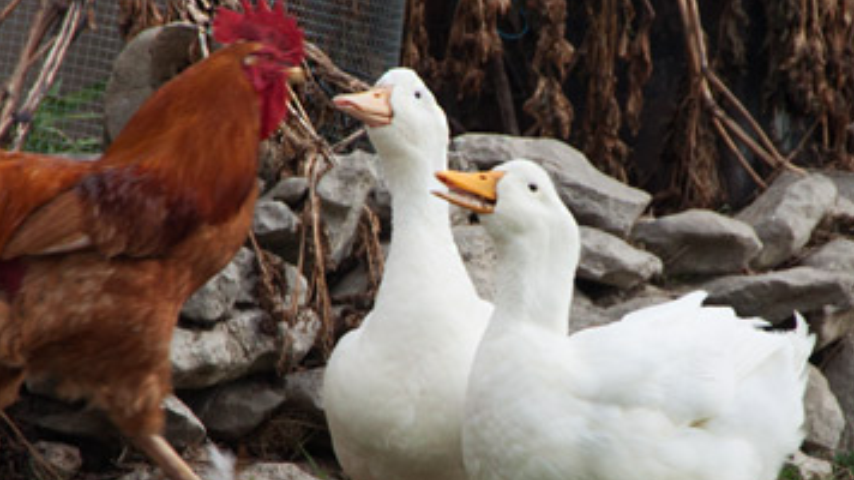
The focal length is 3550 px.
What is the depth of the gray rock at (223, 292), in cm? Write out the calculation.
Opposite edges: (182, 321), (254, 253)
Real span: about 37.8 cm
Apparent span = sqrt((254 - 182)^2 + (321 - 253)^2) = 99 px
Distance from the camera = focal length * real span / apparent span = 3550 * 37.8 / 99 = 1355.5 cm
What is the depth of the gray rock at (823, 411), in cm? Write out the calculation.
Opposite edges: (818, 368), (817, 455)
Real span: about 37.9 cm
Apparent span = sqrt((818 - 817)^2 + (455 - 368)^2) = 87 px
Distance from the camera = focal length * real span / apparent span = 3550 * 37.9 / 87 = 1546.5 cm
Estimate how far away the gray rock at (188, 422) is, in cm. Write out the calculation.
Opposite edges: (164, 399), (199, 446)
Real span: about 22.1 cm
Apparent span = sqrt((199 - 164)^2 + (446 - 399)^2) = 59 px
Distance from the camera = focal length * real span / apparent span = 3550 * 22.1 / 59 = 1329.7 cm
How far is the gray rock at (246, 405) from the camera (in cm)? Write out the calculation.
Opposite edges: (203, 426), (283, 386)
Real span: about 35.1 cm
Apparent span = sqrt((283 - 203)^2 + (426 - 386)^2) = 89 px
Distance from the camera = focal length * real span / apparent span = 3550 * 35.1 / 89 = 1400.1 cm
